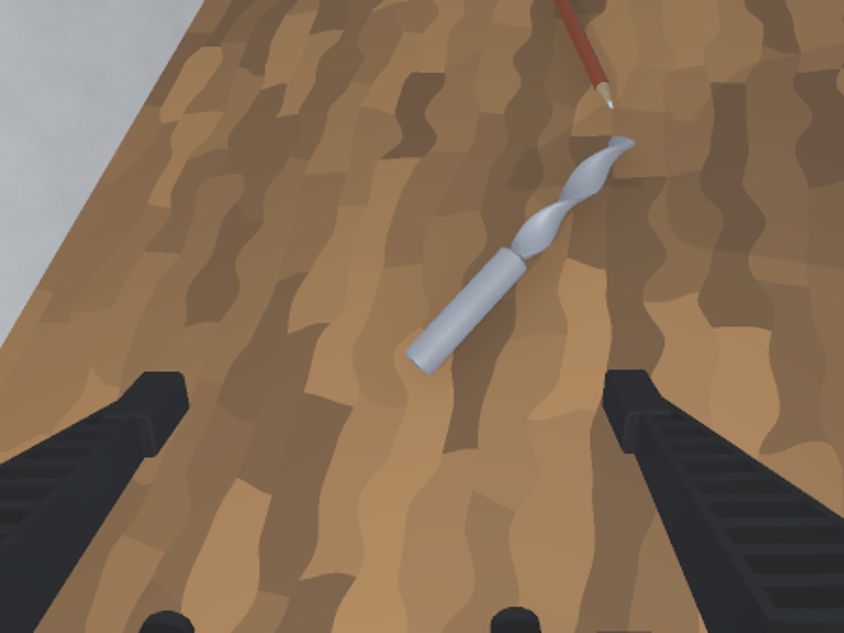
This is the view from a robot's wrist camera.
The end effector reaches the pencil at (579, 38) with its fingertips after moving 2.9 inches right, 2.8 inches up and 7.2 inches forward.
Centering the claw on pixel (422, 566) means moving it 0.1 inches right and 3.3 inches down.
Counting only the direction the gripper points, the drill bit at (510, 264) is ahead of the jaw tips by 3.7 inches.
